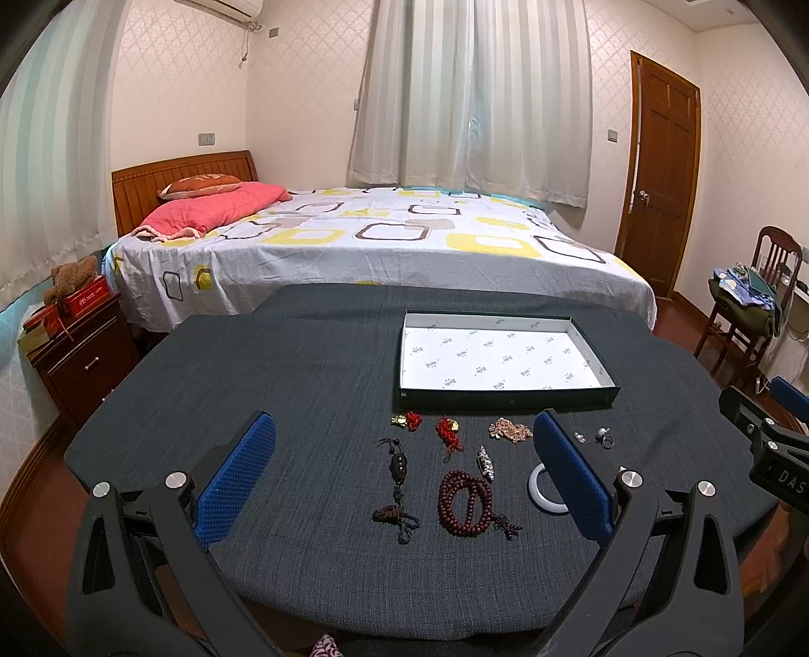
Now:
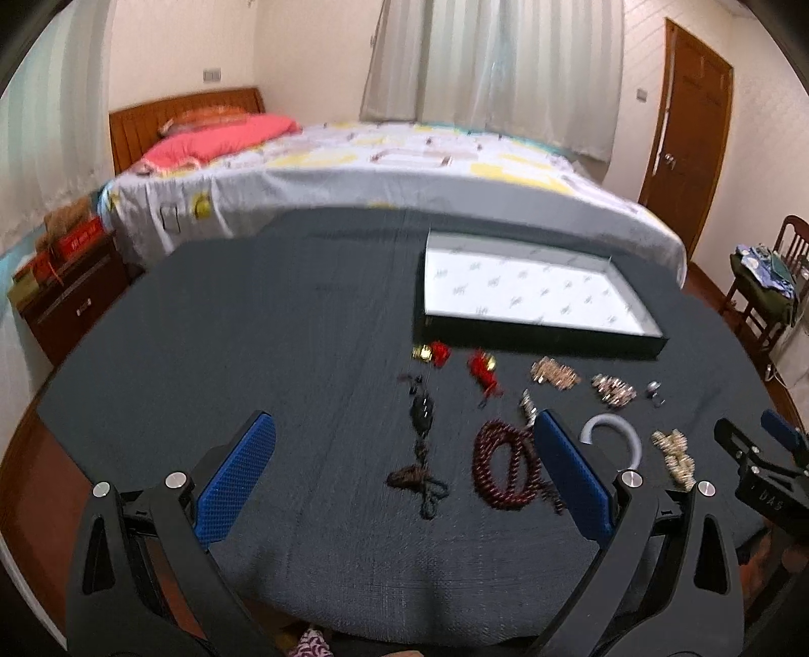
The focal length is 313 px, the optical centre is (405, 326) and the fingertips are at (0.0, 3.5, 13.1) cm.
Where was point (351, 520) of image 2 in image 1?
[346, 545]
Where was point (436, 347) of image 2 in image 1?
[410, 416]
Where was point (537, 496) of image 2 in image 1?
[490, 526]
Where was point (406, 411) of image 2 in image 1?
[386, 466]
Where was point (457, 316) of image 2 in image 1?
[428, 388]
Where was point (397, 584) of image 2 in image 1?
[382, 591]
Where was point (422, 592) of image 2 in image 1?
[401, 596]
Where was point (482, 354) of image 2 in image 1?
[447, 418]
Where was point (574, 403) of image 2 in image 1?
[526, 452]
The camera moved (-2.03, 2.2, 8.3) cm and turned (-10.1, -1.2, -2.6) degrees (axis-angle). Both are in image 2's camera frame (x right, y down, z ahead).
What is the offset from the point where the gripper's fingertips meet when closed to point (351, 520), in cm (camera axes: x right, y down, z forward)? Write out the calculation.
Same point in image 1: (346, 545)
Lens distortion: too large to triangulate
Depth ~ 18.6 cm
Right of the camera ~ -3.8 cm
Down from the camera ~ 13.6 cm
Offset = (right, down, depth) - fingertips = (-3.8, 13.6, 18.6) - (0.0, 3.5, 13.1) = (-3.8, 10.1, 5.5) cm
If I closed now, would that point be between the fingertips? no
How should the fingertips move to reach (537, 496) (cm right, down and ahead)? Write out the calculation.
Same point in image 1: (490, 526)
Lens distortion: too large to triangulate
Depth ~ 20.1 cm
Right of the camera ~ 10.3 cm
Down from the camera ~ 13.2 cm
Offset = (right, down, depth) - fingertips = (10.3, 13.2, 20.1) - (0.0, 3.5, 13.1) = (10.3, 9.7, 7.0) cm
If I closed now, would that point be between the fingertips? no
